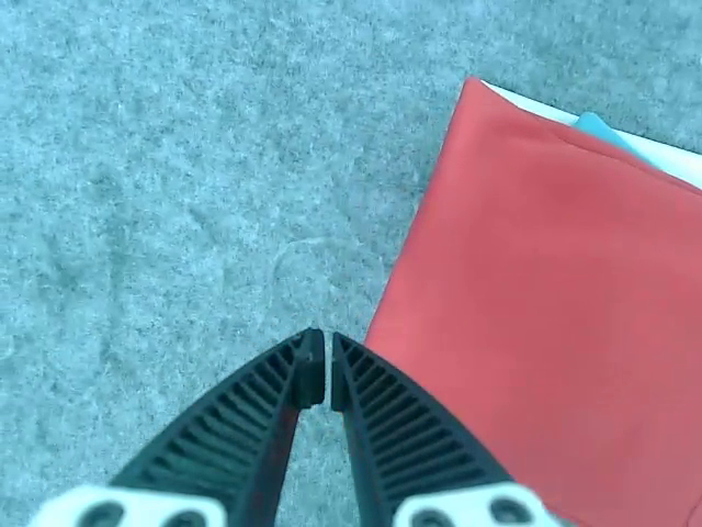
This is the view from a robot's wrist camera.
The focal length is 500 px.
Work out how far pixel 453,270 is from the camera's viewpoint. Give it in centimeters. Around 21.0 cm
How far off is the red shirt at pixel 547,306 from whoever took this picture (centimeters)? Around 21.2 cm
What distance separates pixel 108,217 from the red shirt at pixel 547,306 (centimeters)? Around 20.3 cm
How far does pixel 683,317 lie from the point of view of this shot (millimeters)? Around 213 mm
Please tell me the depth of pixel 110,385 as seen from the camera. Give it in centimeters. Around 23.7 cm
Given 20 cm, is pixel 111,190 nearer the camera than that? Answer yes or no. No
